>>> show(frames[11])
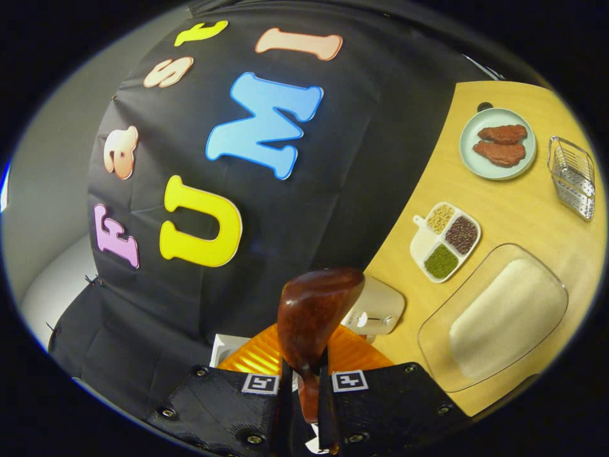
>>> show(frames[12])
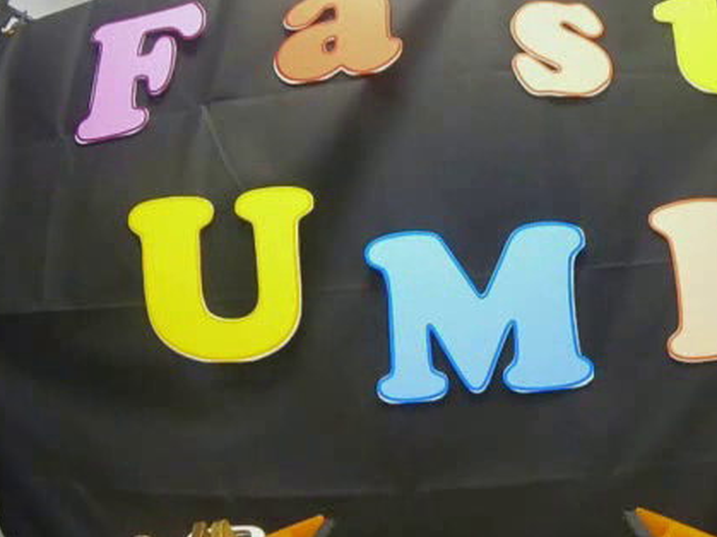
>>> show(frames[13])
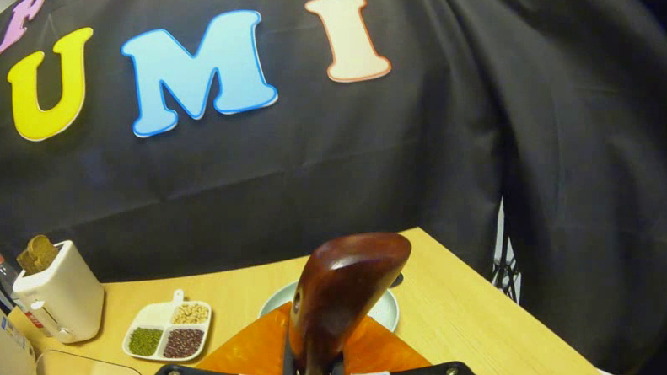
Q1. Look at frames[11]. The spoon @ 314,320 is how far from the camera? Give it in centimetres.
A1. 7.1

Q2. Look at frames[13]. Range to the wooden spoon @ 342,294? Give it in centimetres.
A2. 7.1

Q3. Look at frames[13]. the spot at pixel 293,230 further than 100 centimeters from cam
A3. nope

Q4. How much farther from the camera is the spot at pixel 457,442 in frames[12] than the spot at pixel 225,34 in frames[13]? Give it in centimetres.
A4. 32.0

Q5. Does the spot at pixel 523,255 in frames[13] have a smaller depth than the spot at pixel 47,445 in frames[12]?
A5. yep

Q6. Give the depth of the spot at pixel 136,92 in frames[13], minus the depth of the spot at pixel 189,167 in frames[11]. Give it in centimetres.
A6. -10.5

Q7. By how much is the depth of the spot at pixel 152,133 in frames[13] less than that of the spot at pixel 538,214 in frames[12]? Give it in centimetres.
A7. 36.1

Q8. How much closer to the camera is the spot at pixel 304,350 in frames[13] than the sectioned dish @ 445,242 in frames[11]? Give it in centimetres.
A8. 28.3

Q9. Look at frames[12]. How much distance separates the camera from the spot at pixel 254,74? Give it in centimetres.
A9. 100.1

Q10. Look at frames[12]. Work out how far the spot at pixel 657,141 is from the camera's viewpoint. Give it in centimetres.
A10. 86.3

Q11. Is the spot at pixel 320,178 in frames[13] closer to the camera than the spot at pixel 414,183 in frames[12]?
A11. yep

